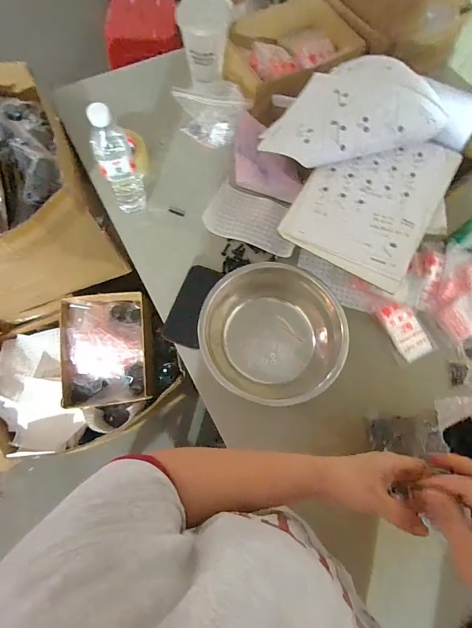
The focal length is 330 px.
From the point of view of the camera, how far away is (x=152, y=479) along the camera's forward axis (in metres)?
0.33

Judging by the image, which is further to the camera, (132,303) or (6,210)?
(132,303)

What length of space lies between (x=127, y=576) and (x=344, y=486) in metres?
0.25

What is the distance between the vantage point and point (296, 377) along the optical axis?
60.7cm

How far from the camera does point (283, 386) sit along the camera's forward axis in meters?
0.60

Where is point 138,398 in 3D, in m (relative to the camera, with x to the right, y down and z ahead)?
(-0.279, 0.242, 0.948)

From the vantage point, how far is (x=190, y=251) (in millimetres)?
686

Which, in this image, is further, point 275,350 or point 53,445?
point 53,445

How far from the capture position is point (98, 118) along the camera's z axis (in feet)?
1.72

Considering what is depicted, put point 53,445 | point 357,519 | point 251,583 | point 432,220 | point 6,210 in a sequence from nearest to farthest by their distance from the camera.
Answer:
point 251,583 < point 357,519 < point 432,220 < point 6,210 < point 53,445

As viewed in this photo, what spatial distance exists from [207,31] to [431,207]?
623mm

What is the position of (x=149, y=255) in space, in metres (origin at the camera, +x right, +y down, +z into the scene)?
(-0.171, -0.117, 0.660)

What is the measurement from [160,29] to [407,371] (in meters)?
1.56

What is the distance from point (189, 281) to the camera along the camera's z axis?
0.66 meters

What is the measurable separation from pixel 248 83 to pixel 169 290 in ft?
1.79

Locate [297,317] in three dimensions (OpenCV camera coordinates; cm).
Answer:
(12.0, 0.8, 65.4)

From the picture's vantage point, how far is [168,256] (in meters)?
0.67

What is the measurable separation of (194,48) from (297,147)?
1.304 ft

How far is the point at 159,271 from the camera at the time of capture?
0.65 meters

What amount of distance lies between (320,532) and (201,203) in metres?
0.66

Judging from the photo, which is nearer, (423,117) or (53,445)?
(423,117)

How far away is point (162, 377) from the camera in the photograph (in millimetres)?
1038

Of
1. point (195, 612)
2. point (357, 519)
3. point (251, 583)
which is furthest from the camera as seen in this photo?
point (357, 519)
